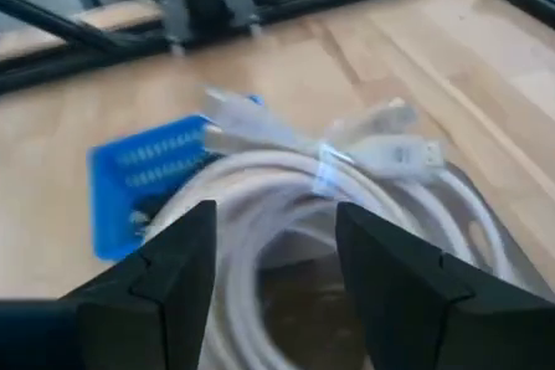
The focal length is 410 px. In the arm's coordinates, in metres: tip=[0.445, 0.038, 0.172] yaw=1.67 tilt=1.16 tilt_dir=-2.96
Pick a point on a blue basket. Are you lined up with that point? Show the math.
Blue basket: pixel (143, 164)
Spot straight below the gripper: below the picture
Offset right in the picture: about -0.124 m
Offset up in the picture: about 0.175 m
Picture right, in the arm's axes = (cos(yaw), sin(yaw)) = (cos(1.67), sin(1.67)) = (-0.099, 0.995)
Picture up, in the arm's axes = (-sin(yaw), cos(yaw)) = (-0.995, -0.099)
Move = offset right * picture right + offset up * picture up = -0.124 * (-0.099, 0.995) + 0.175 * (-0.995, -0.099) = (-0.162, -0.141) m
Target = tip + move = (0.445, 0.038) + (-0.162, -0.141) = (0.283, -0.103) m
Length of the move = sqrt((-0.162)^2 + (-0.141)^2) = 0.215 m
Lined up (within 0.02 m)? 0.215 >= 0.02, so no
